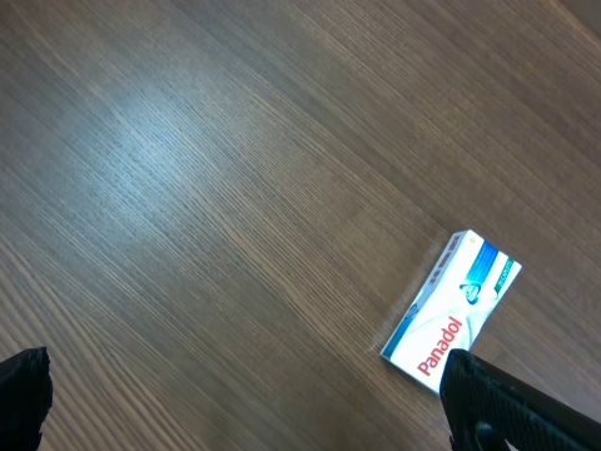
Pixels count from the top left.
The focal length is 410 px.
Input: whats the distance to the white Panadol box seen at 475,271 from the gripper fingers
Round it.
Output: 28cm
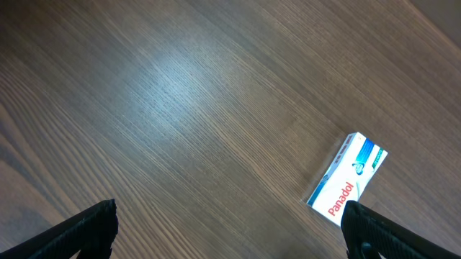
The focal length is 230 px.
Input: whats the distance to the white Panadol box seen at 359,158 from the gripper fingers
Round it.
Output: 27cm
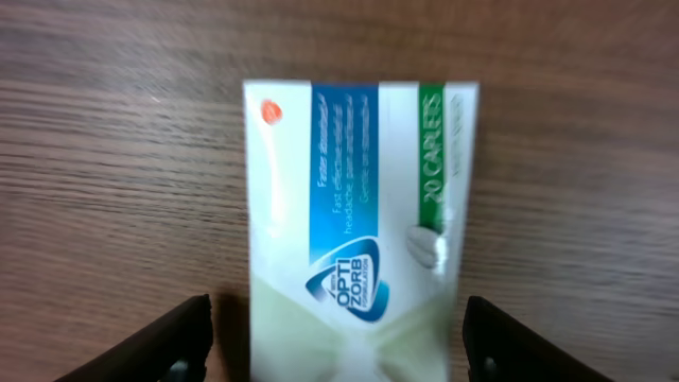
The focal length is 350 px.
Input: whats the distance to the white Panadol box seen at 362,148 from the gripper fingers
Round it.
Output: 5cm
